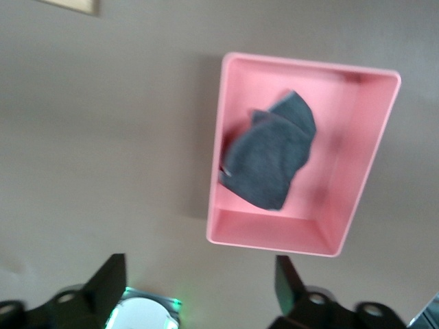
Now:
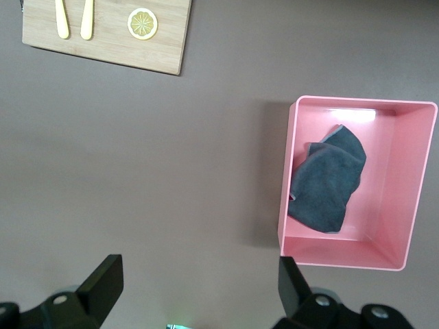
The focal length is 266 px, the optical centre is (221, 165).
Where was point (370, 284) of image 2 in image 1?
[310, 259]
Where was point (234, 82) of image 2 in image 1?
[163, 27]
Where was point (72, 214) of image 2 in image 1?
out of view
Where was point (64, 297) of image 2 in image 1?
on the gripper
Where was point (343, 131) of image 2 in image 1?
[293, 98]
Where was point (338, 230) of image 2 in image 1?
[280, 208]
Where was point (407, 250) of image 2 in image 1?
[343, 237]
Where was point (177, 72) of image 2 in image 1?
[91, 10]
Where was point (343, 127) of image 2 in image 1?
[294, 93]
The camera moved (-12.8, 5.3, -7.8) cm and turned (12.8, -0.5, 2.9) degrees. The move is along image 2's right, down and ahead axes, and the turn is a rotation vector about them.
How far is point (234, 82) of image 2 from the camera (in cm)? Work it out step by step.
Same point in image 1: (163, 27)
Lens distortion: small
With the camera's turn undone = (163, 27) rotated by (-12.8, 0.5, -2.9) degrees = (165, 98)
Shift in x = 165 - 234 = -69 px
Pixels from centre = 165 - 221 = -56 px
Depth = (focal length * move right - pixels from centre * move ahead) / shift = (266 * (-12.8) - (-56) * (-7.8)) / (-69) = (-3404.8 - 436.8) / (-69) = -3841.6 / (-69) = 55.7 cm
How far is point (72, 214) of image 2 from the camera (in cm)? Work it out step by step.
Same point in image 1: out of view, so can't triangulate
Depth ~ 63.3 cm
